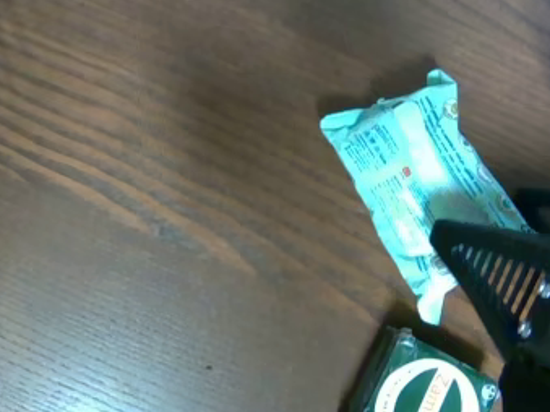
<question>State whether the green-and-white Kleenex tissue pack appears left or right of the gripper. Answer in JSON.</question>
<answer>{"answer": "right"}</answer>
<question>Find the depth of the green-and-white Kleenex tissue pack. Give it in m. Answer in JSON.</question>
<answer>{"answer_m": 0.278}</answer>
